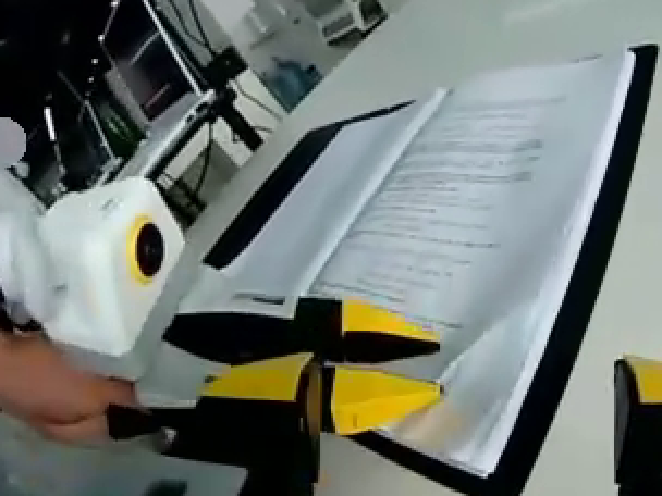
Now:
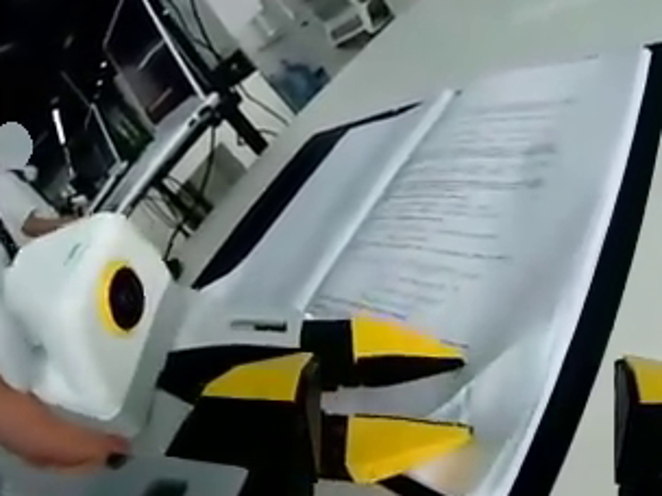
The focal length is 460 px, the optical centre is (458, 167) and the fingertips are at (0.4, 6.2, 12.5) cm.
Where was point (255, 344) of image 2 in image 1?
[255, 313]
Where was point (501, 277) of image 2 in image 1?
[490, 263]
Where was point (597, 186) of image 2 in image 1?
[581, 179]
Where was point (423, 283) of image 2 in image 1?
[417, 270]
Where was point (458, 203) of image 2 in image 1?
[450, 195]
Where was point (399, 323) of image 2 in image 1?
[393, 305]
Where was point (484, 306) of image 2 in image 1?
[474, 290]
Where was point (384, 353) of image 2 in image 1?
[372, 329]
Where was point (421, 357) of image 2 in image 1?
[411, 338]
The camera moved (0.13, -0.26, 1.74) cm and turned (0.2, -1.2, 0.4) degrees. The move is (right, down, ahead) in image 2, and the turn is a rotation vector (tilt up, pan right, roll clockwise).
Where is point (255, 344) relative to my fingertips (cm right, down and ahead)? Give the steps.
In image 1: (255, 313)
Lens distortion: too large to triangulate
Depth by eye: about 16.7 cm
Right of the camera: about -8.4 cm
Down from the camera: about 7.4 cm
Offset = (right, down, depth) - fingertips = (-8.4, 7.4, 16.7) - (0.4, 6.2, 12.5) = (-8.8, 1.2, 4.2) cm
If I closed now, would that point be between the fingertips? no
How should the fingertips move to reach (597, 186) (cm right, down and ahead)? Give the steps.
In image 1: (581, 179)
Lens distortion: small
Corrected for the turn = (581, 179) rotated by (-0.2, 1.2, -0.4) degrees = (591, 180)
Parallax in x = 591 - 597 = -6 px, too small to triangulate
Depth by eye: about 22.8 cm
Right of the camera: about 7.1 cm
Down from the camera: about 1.0 cm
Offset = (right, down, depth) - fingertips = (7.1, 1.0, 22.8) - (0.4, 6.2, 12.5) = (6.7, -5.2, 10.3) cm
If I closed now, would that point be between the fingertips? no
